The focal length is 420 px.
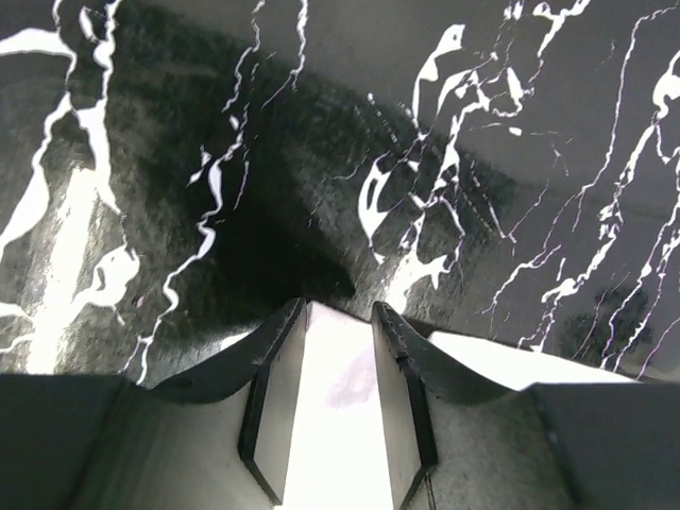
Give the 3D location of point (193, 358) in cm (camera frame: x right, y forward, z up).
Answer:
(-5.2, 14.4, -3.5)

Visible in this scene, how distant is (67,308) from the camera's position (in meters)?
0.125

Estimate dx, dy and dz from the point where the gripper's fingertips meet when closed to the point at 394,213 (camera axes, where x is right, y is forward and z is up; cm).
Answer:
(2.2, 0.5, 3.6)

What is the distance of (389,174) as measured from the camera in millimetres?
148

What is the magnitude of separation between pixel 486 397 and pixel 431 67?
0.378 feet

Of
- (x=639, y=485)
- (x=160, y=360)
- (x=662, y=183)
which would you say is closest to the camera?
(x=639, y=485)

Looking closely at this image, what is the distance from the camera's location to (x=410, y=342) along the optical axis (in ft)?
0.347

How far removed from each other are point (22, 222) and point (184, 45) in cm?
6.7

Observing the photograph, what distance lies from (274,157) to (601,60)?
0.139m

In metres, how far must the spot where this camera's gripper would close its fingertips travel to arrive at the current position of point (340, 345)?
0.020

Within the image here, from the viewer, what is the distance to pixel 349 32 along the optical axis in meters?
0.128

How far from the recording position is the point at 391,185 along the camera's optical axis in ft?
0.491

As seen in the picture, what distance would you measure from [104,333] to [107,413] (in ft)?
0.354

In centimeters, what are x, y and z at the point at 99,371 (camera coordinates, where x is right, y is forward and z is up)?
(-7.9, 13.4, -3.7)

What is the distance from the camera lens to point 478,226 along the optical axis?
0.170 meters

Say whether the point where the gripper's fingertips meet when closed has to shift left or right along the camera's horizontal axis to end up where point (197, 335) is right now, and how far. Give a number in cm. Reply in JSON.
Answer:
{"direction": "left", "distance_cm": 4.8}

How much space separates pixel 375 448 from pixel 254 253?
109 mm

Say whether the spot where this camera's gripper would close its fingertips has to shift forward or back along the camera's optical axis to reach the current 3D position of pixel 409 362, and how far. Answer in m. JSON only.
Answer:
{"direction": "back", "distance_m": 0.057}

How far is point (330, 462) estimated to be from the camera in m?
0.180

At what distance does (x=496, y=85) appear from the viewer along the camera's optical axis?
5.98 inches

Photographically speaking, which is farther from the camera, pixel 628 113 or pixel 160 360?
pixel 628 113

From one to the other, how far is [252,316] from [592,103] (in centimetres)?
16.2

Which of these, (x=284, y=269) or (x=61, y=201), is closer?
(x=61, y=201)

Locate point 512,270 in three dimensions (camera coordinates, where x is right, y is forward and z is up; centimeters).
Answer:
(7.6, 18.4, -0.5)

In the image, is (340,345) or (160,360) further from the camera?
(340,345)

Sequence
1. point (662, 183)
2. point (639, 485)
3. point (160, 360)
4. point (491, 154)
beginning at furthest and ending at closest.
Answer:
point (662, 183)
point (491, 154)
point (160, 360)
point (639, 485)

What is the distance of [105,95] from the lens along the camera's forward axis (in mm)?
111
